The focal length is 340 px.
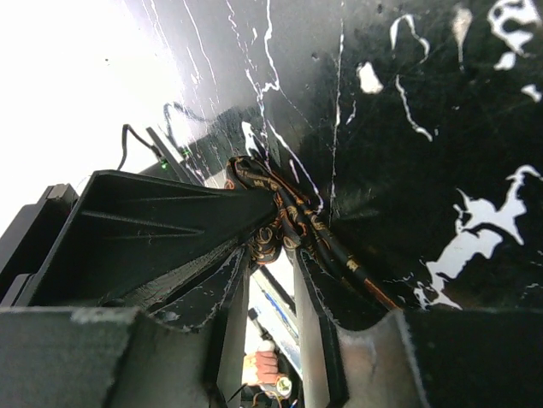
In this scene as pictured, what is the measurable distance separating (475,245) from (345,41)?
0.051 m

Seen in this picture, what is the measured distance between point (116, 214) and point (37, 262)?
3.4cm

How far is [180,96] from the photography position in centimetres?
23.4

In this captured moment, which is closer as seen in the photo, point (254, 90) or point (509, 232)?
point (509, 232)

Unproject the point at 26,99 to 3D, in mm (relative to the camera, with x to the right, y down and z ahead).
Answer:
(-452, -192, 617)

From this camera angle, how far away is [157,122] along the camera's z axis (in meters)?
0.438

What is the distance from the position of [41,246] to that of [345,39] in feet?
0.438

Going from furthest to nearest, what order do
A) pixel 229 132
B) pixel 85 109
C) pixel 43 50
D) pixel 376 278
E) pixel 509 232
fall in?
pixel 85 109, pixel 43 50, pixel 229 132, pixel 376 278, pixel 509 232

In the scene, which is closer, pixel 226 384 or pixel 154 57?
pixel 226 384

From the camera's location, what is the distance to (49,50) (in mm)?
592

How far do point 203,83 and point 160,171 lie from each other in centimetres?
35.4

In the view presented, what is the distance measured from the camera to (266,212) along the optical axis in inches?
5.72

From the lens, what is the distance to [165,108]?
1.060 ft

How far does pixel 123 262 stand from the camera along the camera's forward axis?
12.7cm

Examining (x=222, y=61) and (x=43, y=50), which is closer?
(x=222, y=61)

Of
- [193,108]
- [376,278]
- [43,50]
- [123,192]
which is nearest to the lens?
[376,278]

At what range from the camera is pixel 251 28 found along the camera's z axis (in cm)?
10.0

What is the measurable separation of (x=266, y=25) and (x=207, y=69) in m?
0.071

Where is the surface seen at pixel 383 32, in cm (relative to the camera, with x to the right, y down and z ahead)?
(2.0, -3.1, 6.0)

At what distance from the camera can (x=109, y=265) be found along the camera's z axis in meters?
0.126

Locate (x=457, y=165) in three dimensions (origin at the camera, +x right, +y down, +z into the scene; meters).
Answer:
(0.035, -0.007, 0.062)

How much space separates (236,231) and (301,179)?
3.4 cm

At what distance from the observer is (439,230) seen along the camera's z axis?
76 millimetres
